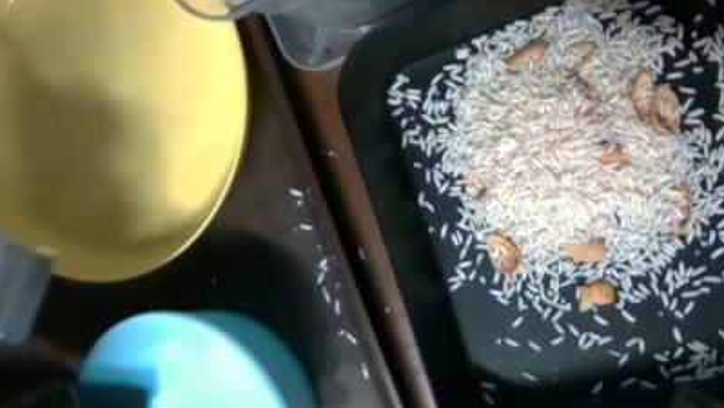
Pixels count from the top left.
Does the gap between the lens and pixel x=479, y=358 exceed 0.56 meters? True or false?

false

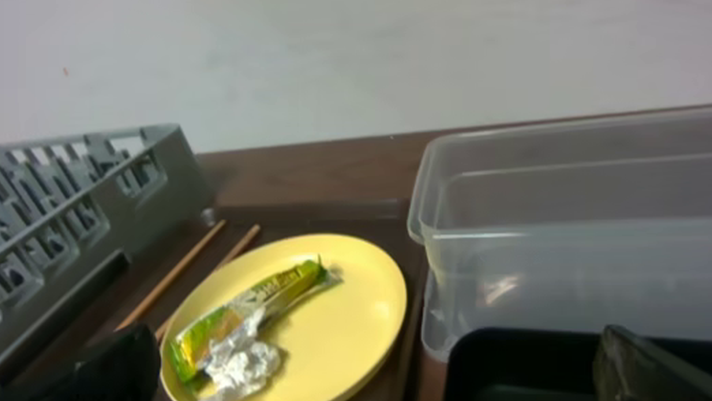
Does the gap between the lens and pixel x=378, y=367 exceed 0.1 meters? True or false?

true

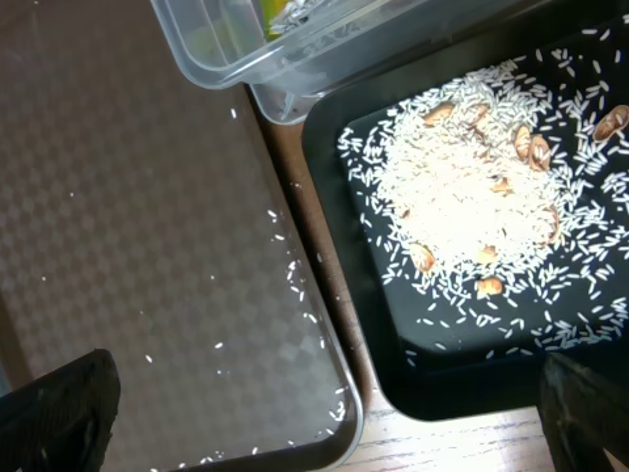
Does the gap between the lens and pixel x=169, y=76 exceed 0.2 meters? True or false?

true

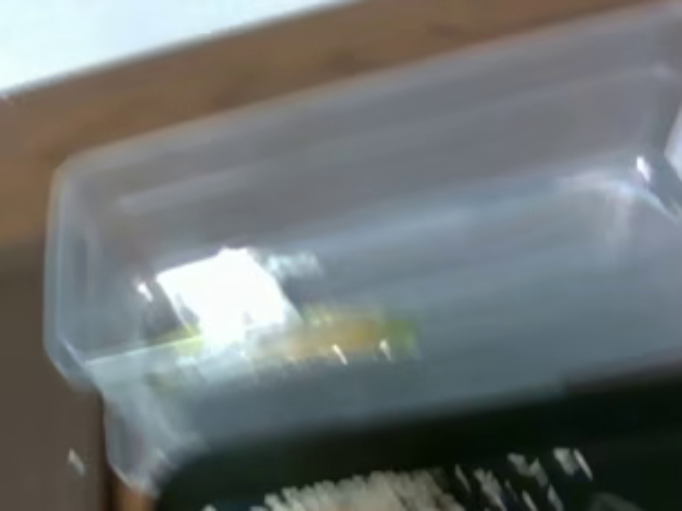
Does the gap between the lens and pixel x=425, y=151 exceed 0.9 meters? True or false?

false

